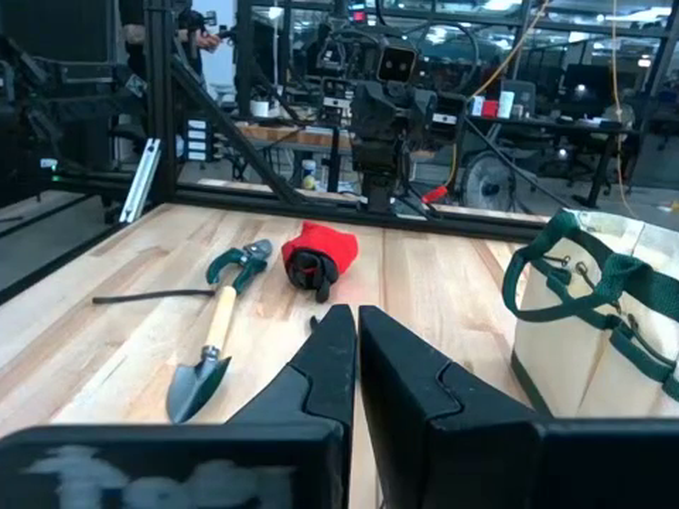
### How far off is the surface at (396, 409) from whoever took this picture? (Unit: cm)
7.6

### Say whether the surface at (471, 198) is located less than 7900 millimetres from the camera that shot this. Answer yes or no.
yes

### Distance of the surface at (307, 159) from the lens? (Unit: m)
1.799

